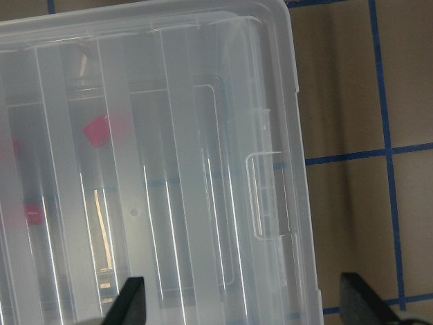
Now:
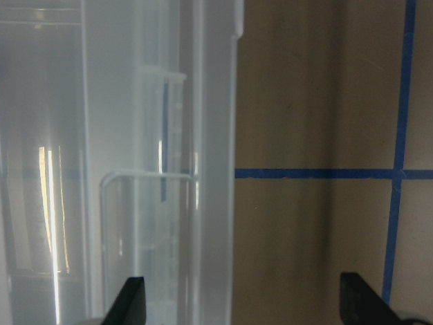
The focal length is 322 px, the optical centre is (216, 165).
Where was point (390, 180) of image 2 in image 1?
[384, 156]
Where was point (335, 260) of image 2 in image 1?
[357, 215]
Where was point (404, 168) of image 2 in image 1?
[392, 147]
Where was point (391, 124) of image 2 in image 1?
[378, 120]
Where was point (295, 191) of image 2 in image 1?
[322, 172]
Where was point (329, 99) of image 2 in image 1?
[335, 110]
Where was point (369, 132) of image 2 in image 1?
[365, 127]
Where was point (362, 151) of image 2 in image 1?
[362, 139]
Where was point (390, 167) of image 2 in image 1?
[383, 147]
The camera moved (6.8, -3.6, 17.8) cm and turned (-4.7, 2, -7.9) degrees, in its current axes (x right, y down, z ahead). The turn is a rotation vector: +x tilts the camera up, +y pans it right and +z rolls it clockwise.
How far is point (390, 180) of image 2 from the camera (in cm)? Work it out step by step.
In image 1: (384, 156)
Lens distortion: small
With the camera's turn undone = (384, 156) rotated by (4.7, -2, 7.9) degrees = (372, 152)
Shift in y = 152 − 180 = -28 px
Pixels from centre = 152 − 165 = -13 px
Depth = (focal length × move down − pixels from centre × move ahead) ÷ shift = (322 × (-3.6) − (-13) × 17.8) ÷ (-28) = (-1159.2 − (-231.4)) ÷ (-28) = -927.8 ÷ (-28) = 33.1 cm
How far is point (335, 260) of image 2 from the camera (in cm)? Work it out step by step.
In image 1: (357, 215)
Lens distortion: small
With the camera's turn undone = (357, 215) rotated by (4.7, -2, 7.9) degrees = (336, 205)
Shift in y = 205 − 260 = -55 px
Pixels from centre = 205 − 165 = 40 px
Depth = (focal length × move down − pixels from centre × move ahead) ÷ shift = (322 × (-3.6) − 40 × 17.8) ÷ (-55) = (-1159.2 − 712) ÷ (-55) = -1871.2 ÷ (-55) = 34.0 cm
